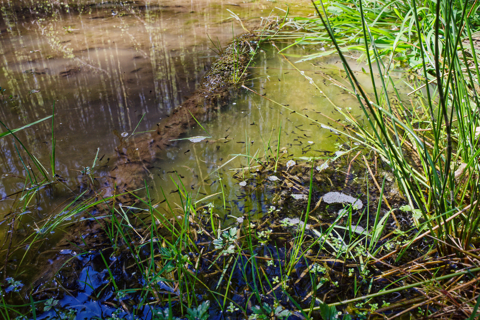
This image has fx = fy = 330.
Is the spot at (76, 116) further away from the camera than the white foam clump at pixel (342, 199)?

yes

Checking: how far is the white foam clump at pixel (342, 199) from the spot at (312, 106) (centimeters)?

roughly 55.1 cm

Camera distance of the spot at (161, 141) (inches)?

roughly 47.7 in

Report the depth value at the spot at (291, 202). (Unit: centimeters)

roughly 96.9 cm

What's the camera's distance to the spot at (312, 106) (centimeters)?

roughly 139.8 cm

